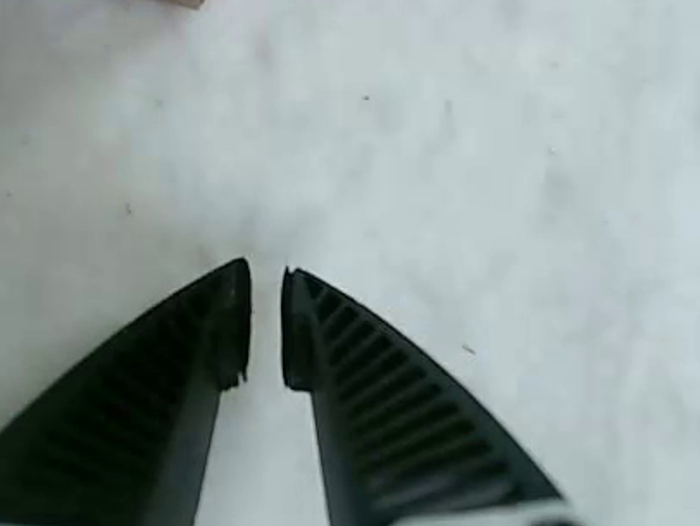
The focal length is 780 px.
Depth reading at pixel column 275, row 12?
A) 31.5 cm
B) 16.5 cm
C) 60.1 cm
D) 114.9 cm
B
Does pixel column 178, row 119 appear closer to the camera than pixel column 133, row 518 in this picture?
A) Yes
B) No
B
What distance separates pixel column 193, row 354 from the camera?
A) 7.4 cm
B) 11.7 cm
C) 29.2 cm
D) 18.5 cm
B
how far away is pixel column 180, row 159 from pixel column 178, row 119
0.8 cm
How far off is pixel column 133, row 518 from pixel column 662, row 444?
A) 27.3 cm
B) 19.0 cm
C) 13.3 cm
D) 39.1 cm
C
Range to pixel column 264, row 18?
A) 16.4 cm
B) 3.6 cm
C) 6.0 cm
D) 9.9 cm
A
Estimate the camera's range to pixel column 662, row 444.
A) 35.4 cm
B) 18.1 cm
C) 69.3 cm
B
